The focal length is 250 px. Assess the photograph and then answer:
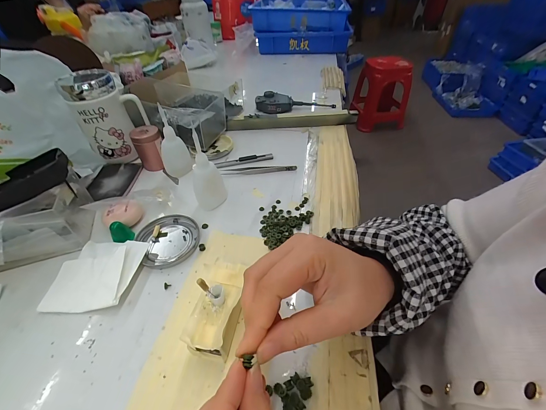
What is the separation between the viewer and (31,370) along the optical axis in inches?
8.67

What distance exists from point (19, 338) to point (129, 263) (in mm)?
113

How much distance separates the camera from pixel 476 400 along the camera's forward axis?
179mm

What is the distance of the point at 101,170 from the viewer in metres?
0.437

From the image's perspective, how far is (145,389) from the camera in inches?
8.15

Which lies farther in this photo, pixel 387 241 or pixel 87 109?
pixel 87 109

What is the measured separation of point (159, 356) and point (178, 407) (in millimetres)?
45

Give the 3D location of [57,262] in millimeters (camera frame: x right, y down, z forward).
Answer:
(-261, 69, 298)

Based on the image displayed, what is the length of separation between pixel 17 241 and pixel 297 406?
1.103ft

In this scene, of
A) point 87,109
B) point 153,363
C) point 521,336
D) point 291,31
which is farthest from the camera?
point 291,31

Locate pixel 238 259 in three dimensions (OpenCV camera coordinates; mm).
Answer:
(-41, 65, 297)

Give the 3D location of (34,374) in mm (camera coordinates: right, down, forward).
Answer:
(-211, 150, 218)

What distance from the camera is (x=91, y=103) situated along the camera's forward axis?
366 mm

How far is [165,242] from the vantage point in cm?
31.8

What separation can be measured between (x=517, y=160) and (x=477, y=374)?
188.1 cm

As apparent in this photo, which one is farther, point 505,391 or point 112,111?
point 112,111

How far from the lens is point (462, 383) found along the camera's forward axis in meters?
0.196

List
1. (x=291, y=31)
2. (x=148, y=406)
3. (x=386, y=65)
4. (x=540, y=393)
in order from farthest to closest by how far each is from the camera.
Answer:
(x=386, y=65), (x=291, y=31), (x=148, y=406), (x=540, y=393)

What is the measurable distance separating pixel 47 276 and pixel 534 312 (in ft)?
1.510

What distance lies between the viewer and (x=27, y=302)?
0.265m

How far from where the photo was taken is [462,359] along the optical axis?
20.5 centimetres

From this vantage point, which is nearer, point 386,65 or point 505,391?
point 505,391

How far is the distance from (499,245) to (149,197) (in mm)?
402
